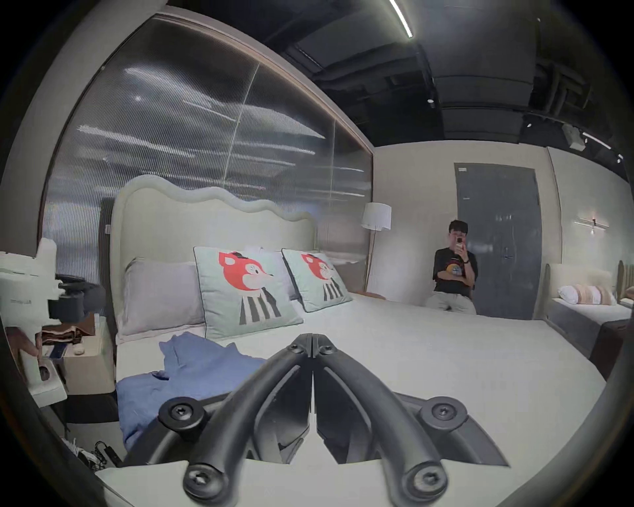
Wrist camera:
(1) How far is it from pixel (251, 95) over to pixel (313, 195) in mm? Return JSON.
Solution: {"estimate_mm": 1090}
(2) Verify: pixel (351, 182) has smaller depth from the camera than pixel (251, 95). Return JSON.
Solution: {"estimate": false}
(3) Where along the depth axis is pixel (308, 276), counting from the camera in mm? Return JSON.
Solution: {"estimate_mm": 1060}
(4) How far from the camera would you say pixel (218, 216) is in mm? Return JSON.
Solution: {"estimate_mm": 1001}
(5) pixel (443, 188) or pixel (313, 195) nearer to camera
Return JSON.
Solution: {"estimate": "pixel (313, 195)"}
